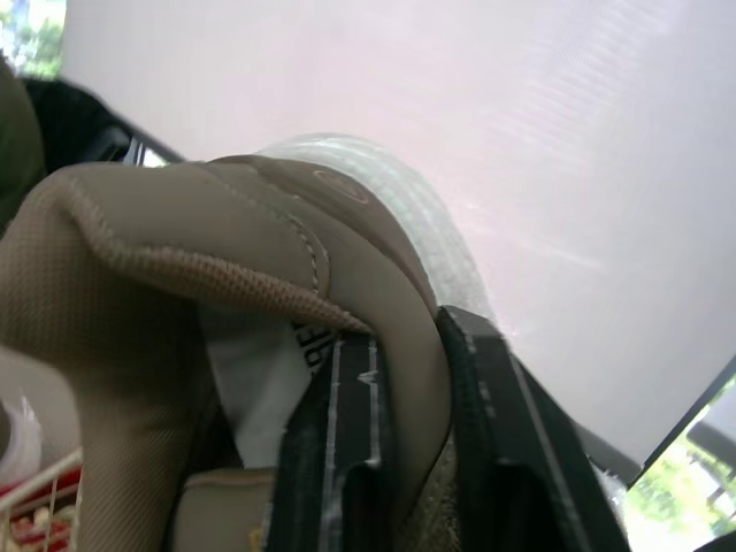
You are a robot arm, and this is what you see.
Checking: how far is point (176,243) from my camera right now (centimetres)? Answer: 6.4 cm
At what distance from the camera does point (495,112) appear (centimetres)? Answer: 48.4 cm
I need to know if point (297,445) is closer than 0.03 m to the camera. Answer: no
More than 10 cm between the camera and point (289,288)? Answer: no
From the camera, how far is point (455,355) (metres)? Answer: 0.080 m
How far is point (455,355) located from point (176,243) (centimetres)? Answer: 5.0 cm
